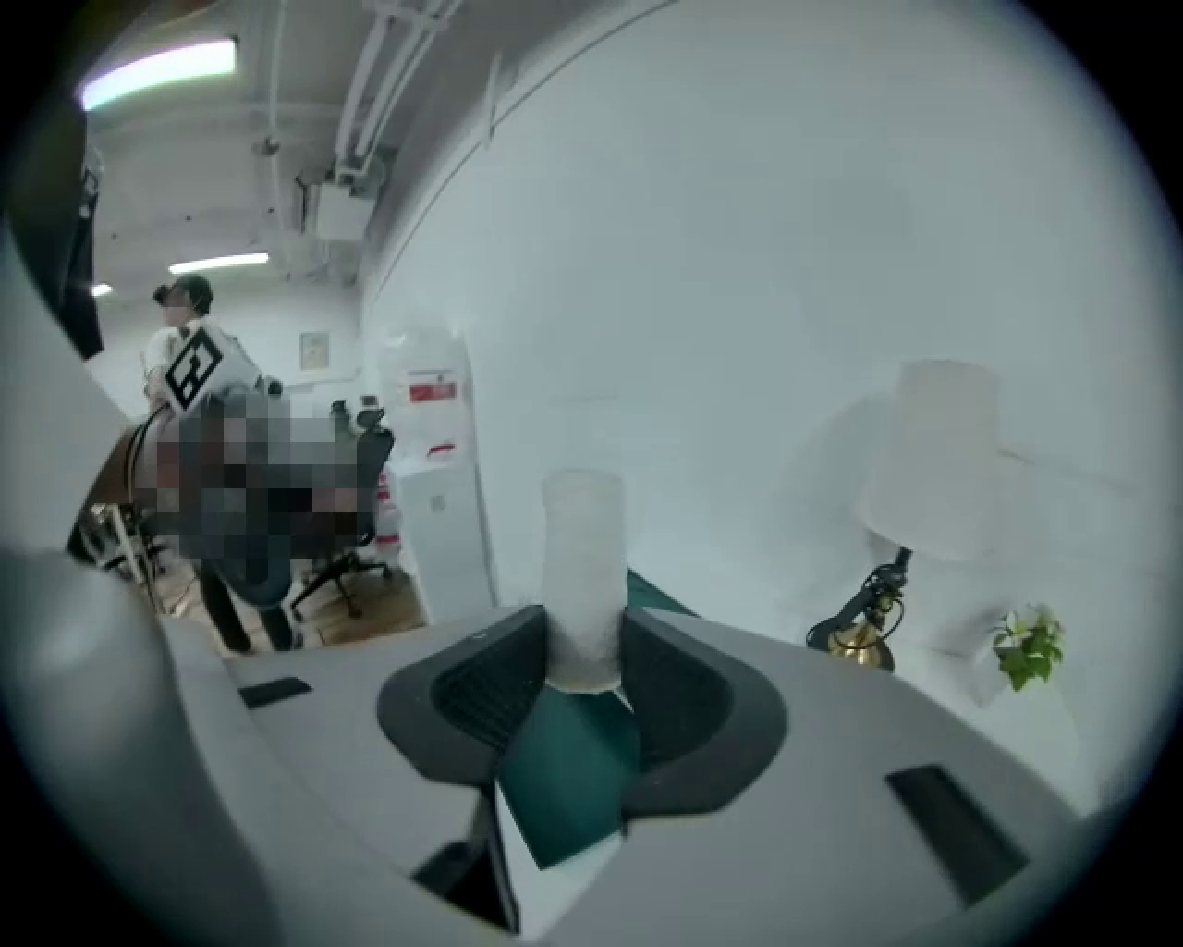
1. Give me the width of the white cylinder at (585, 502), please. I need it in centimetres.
I'd put it at 3.2 centimeters.
